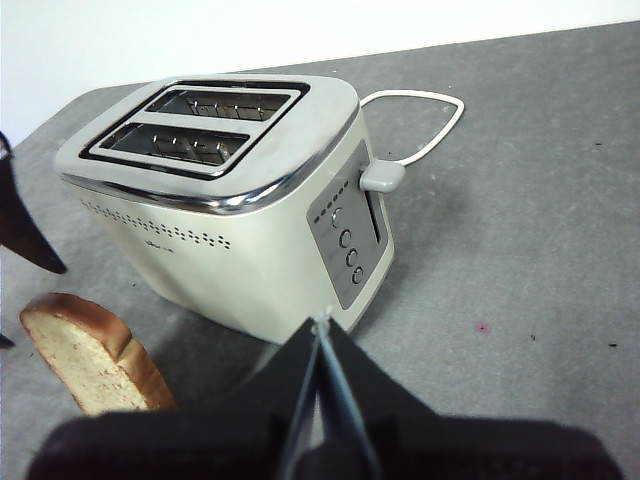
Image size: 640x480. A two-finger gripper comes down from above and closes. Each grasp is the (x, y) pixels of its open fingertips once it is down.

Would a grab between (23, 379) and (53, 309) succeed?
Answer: Yes

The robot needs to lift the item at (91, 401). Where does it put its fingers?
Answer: [[23, 383], [145, 292]]

